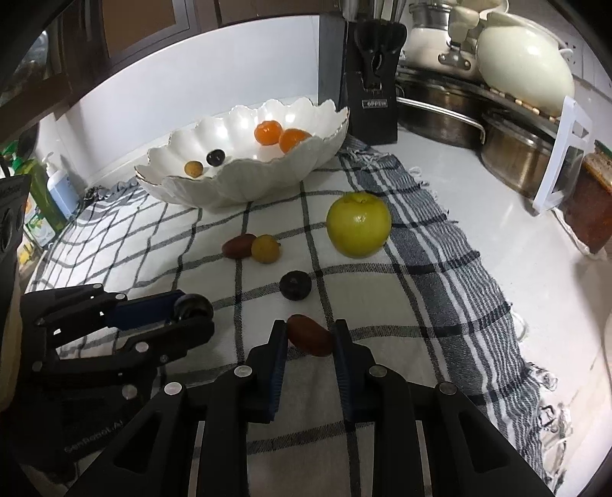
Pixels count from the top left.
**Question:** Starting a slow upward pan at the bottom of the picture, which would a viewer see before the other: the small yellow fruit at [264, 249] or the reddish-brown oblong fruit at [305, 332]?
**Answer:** the reddish-brown oblong fruit

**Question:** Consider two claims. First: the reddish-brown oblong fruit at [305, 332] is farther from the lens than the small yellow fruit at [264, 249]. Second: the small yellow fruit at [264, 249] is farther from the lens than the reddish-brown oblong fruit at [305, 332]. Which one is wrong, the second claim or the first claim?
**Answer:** the first claim

